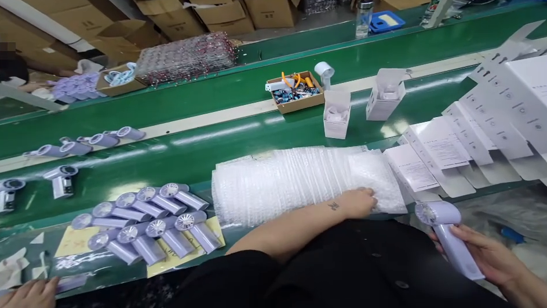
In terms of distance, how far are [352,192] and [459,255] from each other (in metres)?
0.229

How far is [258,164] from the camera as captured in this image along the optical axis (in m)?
0.602

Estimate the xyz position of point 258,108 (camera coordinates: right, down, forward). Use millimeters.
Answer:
(-59, -254, 767)

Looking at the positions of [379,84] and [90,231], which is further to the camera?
[90,231]

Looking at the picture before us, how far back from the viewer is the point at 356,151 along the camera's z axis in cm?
56.4

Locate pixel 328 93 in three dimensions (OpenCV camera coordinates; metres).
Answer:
(0.153, -0.225, 0.472)

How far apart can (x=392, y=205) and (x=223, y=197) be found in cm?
48.4

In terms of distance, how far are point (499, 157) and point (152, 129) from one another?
47.41 inches

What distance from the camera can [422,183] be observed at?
439 millimetres

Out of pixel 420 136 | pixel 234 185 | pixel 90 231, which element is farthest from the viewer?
pixel 90 231

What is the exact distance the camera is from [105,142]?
901 mm

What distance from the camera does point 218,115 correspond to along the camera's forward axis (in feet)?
2.749

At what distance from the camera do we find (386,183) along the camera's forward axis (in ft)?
1.607

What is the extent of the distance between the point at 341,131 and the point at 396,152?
0.184 metres

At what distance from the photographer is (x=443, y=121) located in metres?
0.397

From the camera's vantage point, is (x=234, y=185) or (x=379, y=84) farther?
(x=234, y=185)

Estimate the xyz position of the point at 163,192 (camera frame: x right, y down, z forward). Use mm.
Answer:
(-328, 153, 675)

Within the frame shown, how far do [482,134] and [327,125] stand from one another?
36.3 centimetres

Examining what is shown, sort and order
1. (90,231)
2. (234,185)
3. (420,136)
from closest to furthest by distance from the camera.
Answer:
(420,136), (234,185), (90,231)

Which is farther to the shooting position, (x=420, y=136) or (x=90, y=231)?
(x=90, y=231)

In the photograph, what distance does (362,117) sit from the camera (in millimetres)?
670

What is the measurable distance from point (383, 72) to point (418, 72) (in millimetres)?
388

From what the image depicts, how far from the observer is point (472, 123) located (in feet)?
1.043
